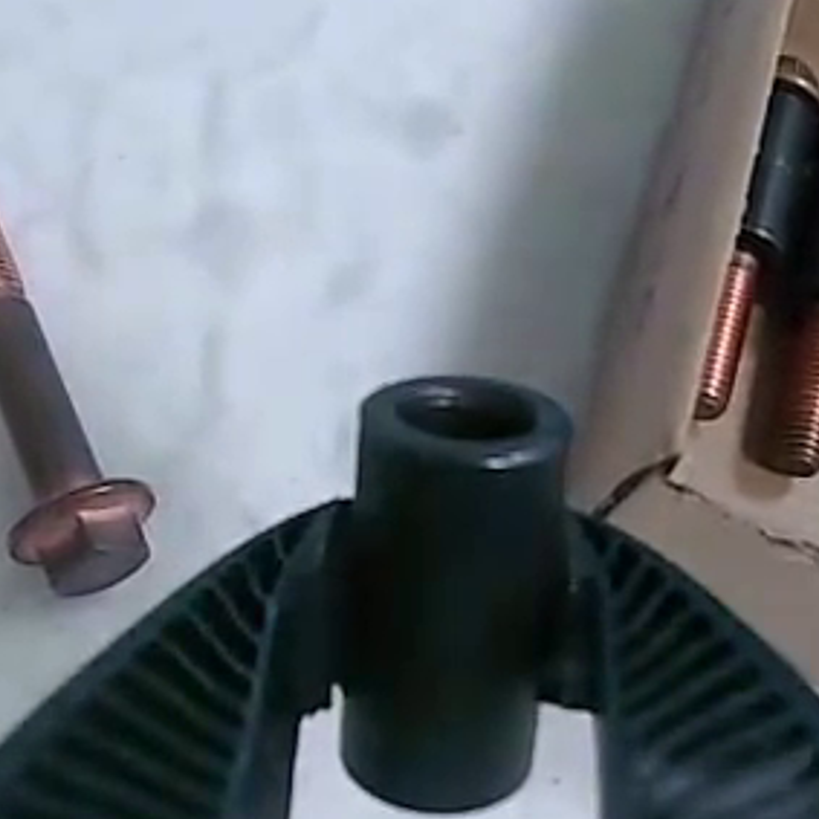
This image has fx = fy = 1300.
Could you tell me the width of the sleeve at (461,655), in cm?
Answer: roughly 2.0 centimeters
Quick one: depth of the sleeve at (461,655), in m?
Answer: roughly 0.119 meters
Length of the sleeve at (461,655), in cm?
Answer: roughly 4.1 centimeters
